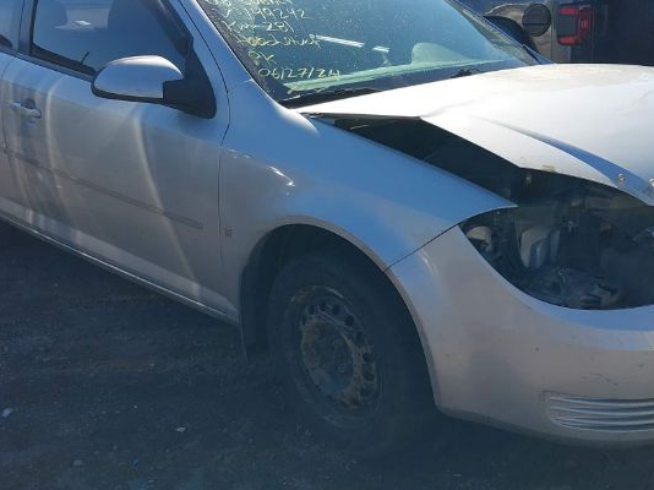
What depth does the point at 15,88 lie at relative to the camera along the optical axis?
4295 millimetres

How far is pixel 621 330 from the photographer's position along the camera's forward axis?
248 cm

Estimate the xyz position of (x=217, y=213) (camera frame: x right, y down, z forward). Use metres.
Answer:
(-0.41, -0.12, 3.29)

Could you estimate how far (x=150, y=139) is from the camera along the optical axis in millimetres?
3508

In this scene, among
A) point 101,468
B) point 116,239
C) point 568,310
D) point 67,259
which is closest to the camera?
point 568,310

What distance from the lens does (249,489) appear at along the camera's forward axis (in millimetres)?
3041

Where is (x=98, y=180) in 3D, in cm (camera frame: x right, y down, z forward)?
(-99, -28, 384)

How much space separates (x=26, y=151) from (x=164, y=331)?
43.1 inches

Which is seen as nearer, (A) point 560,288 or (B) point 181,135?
(A) point 560,288

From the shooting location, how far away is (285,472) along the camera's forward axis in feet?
10.2

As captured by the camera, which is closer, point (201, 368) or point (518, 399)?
point (518, 399)

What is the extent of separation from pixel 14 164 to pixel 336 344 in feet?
7.25

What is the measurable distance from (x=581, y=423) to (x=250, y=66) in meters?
1.75

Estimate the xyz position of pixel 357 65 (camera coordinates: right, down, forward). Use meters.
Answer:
(0.12, -0.72, 3.50)

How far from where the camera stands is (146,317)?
4.47 m

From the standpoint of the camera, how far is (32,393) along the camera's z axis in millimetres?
3791

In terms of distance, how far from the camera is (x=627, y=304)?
104 inches

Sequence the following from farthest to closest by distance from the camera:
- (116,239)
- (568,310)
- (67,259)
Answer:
(67,259), (116,239), (568,310)

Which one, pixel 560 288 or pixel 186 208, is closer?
pixel 560 288

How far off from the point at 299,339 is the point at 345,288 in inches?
16.5

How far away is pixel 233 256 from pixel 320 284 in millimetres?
442

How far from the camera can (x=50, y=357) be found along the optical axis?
412 cm

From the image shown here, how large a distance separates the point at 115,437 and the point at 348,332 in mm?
1076
